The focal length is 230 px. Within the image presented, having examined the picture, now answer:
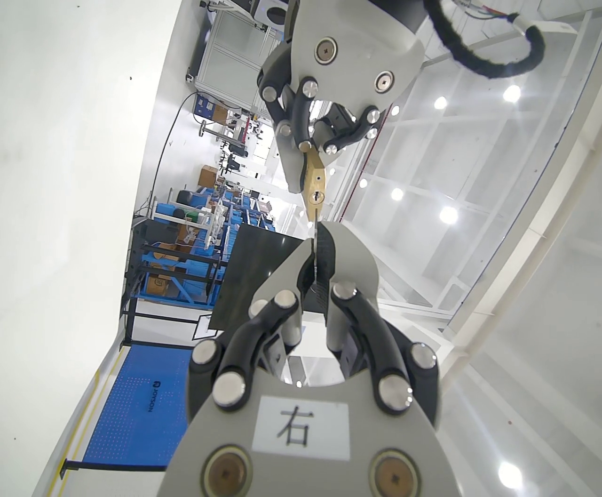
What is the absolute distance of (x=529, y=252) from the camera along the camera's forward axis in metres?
2.559

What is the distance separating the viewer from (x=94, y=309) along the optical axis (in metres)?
0.364

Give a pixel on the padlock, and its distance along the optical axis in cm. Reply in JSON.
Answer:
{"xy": [314, 185], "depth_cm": 14.9}

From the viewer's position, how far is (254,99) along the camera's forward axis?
2577mm

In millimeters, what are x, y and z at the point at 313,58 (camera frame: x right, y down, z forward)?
(4, -87, 109)

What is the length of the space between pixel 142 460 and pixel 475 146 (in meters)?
5.872

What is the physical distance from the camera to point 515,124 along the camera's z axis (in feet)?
9.887

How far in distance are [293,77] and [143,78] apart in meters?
0.330

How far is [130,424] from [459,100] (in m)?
6.587

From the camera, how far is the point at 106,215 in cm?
32.4

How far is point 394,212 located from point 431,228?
963 mm

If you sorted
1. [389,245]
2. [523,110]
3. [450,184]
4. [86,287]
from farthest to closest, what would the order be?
[389,245] → [450,184] → [523,110] → [86,287]

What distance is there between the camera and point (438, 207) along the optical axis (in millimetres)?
3949

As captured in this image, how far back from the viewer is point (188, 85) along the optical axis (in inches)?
96.15

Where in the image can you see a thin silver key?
(315,244)

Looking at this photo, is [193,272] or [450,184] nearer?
[193,272]

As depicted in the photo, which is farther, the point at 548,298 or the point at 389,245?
the point at 389,245

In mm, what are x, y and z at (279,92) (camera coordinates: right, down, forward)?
(-15, -79, 122)

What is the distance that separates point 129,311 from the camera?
2.610 m
